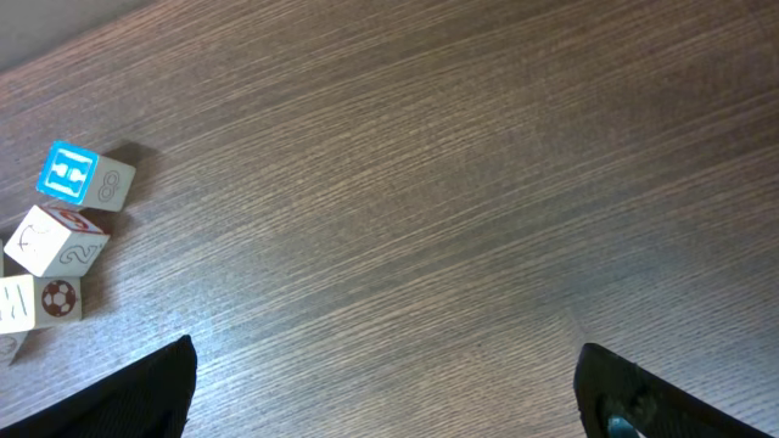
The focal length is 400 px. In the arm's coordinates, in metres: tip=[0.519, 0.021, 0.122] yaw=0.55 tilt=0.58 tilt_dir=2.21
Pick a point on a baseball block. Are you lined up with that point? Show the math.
Baseball block: at (39, 299)
Going straight down, the gripper lands at: (399, 313)
Offset right in the picture ≈ -0.195 m
Offset up in the picture ≈ 0.007 m
Picture right, in the arm's axes = (cos(yaw), sin(yaw)) = (cos(0.55), sin(0.55)) = (0.853, 0.523)
Picture up, in the arm's axes = (-sin(yaw), cos(yaw)) = (-0.523, 0.853)
Move = offset right × picture right + offset up × picture up = -0.195 × (0.853, 0.523) + 0.007 × (-0.523, 0.853) = (-0.170, -0.096) m
New position = tip + move = (0.519, 0.021) + (-0.170, -0.096) = (0.349, -0.075) m
Length of the move = √((-0.170)² + (-0.096)²) = 0.195 m
Lined up (within 0.02 m)? 0.195 ≥ 0.02, so no
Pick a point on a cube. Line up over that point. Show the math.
Cube: at (85, 178)
Going straight down, the gripper lands at: (399, 313)
Offset right in the picture ≈ -0.173 m
Offset up in the picture ≈ 0.073 m
Picture right, in the arm's axes = (cos(yaw), sin(yaw)) = (cos(0.55), sin(0.55)) = (0.853, 0.523)
Picture up, in the arm's axes = (-sin(yaw), cos(yaw)) = (-0.523, 0.853)
Move = offset right × picture right + offset up × picture up = -0.173 × (0.853, 0.523) + 0.073 × (-0.523, 0.853) = (-0.186, -0.028) m
New position = tip + move = (0.519, 0.021) + (-0.186, -0.028) = (0.333, -0.007) m
Length of the move = √((-0.186)² + (-0.028)²) = 0.188 m
Lined up already (within 0.02 m)? 0.188 ≥ 0.02, so no
